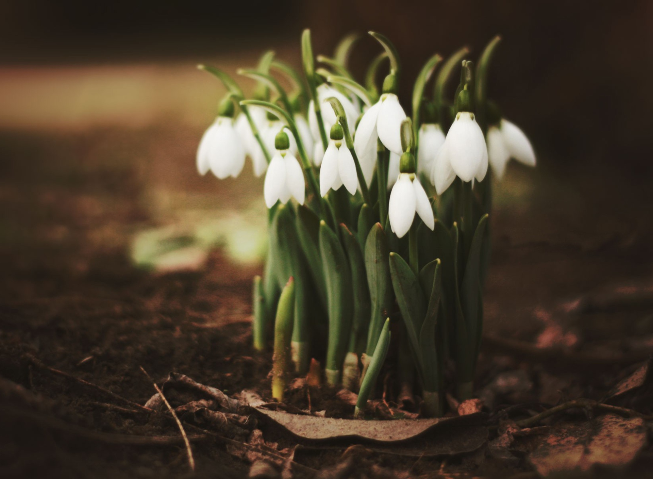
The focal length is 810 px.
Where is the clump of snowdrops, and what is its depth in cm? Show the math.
Pixel: (369, 213)
Endpoints: (345, 38), (426, 414)
Size in pixels = sqrt((426 - 345)^2 + (414 - 38)^2) = 385 px
Physical size: about 12.8 cm
Depth = focal length * physical size / size in pixels = 810 * 12.8 / 385 = 26.9 cm
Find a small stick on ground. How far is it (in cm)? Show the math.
Pixel: (82, 381)
Endpoints: (24, 357), (151, 410)
Size in pixels = sqrt((151 - 24)^2 + (410 - 357)^2) = 138 px
Physical size: about 4.5 cm
Depth = focal length * physical size / size in pixels = 810 * 4.5 / 138 = 26.4 cm
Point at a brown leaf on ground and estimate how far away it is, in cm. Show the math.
Pixel: (590, 444)
Endpoints: (530, 459), (645, 431)
Size in pixels = sqrt((645 - 530)^2 + (459 - 431)^2) = 118 px
Physical size: about 3.6 cm
Depth = focal length * physical size / size in pixels = 810 * 3.6 / 118 = 24.7 cm
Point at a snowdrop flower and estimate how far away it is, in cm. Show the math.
Pixel: (380, 128)
Endpoints: (366, 179), (394, 77)
Size in pixels = sqrt((394 - 366)^2 + (179 - 77)^2) = 106 px
Physical size: about 3.2 cm
Depth = focal length * physical size / size in pixels = 810 * 3.2 / 106 = 24.5 cm
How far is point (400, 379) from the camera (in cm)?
28.2
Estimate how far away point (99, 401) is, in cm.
26.3
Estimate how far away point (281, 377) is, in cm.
27.7
